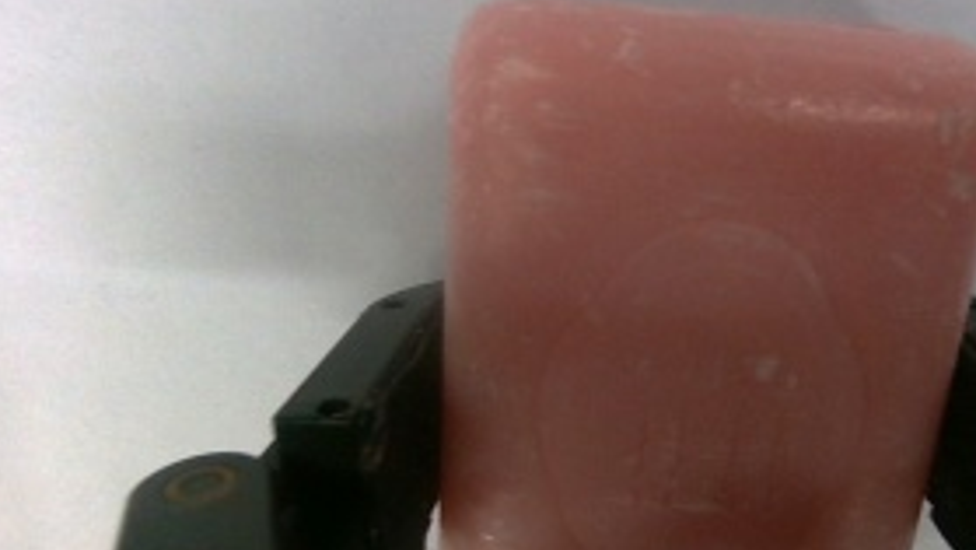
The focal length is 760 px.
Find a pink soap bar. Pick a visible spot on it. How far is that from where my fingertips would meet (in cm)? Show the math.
Where the fingertips would meet: at (660, 348), depth ≈ 11.2 cm
Pink soap bar: at (722, 173), depth ≈ 6.0 cm
Ahead = object depth - fingertip depth = 6.0 - 11.2 = -5.2 cm
Right of the fingertips ≈ 0.1 cm
Down from the fingertips ≈ -1.7 cm
Straight-line distance = √(ahead² + right² + down²) = √((-5.2)² + 0.1² + (-1.7)²) = 5.5 cm
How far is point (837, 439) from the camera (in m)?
0.067
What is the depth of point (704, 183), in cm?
6.0
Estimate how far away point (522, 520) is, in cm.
7.0
